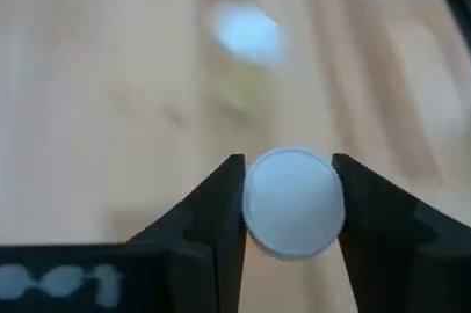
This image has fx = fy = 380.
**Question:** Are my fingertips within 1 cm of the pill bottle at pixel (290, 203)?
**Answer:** no

